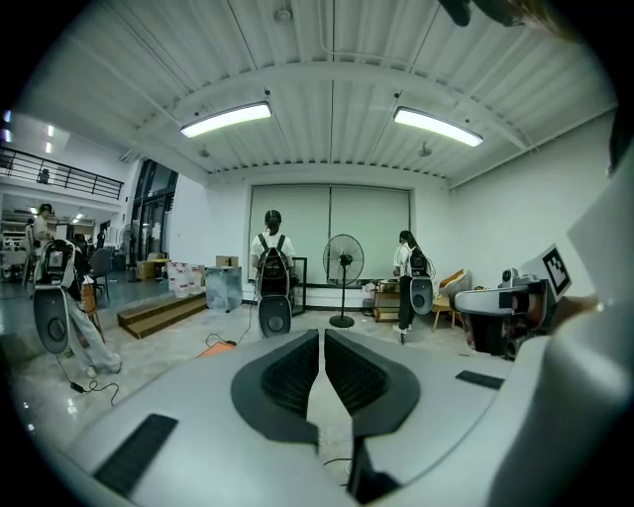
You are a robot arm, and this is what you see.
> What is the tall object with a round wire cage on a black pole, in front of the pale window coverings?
It is a standing fan.
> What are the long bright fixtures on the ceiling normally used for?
Lighting the room
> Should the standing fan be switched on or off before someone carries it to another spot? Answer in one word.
Off
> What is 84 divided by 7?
84 divided by 7 is 12.
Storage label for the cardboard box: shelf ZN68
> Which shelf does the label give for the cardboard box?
The label gives shelf ZN68.
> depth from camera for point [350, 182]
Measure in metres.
~2.87 m.
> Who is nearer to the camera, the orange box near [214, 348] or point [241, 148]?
The orange box near [214, 348].
